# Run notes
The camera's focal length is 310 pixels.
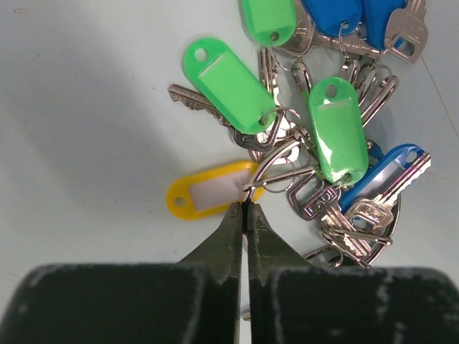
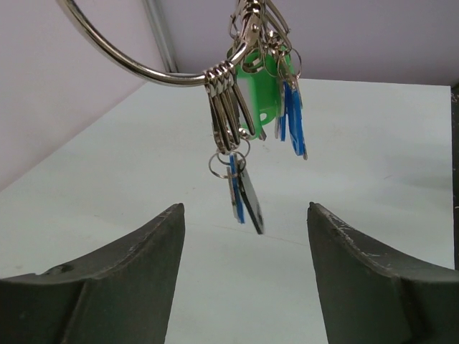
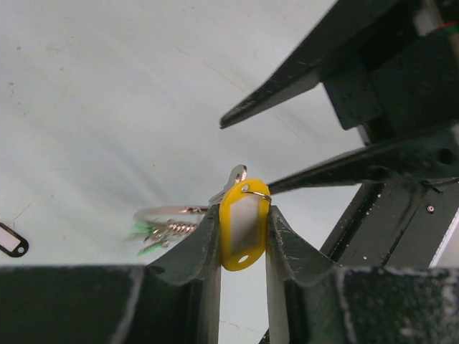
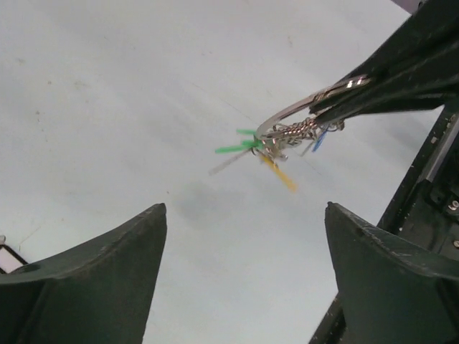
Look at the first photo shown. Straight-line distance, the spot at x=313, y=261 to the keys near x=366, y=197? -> The 3D distance between the spot at x=313, y=261 and the keys near x=366, y=197 comes to 4.3cm.
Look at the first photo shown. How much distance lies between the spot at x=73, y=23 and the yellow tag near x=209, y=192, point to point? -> distance from the spot at x=73, y=23 to the yellow tag near x=209, y=192 is roughly 9.1cm
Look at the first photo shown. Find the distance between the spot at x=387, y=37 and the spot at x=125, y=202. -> The spot at x=387, y=37 and the spot at x=125, y=202 sit about 14.4cm from each other.
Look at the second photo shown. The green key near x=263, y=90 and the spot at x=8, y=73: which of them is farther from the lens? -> Comparing the spot at x=8, y=73 and the green key near x=263, y=90, the more distant object is the spot at x=8, y=73.
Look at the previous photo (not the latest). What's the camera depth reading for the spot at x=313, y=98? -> The camera's distance to the spot at x=313, y=98 comes out to 44.4cm.
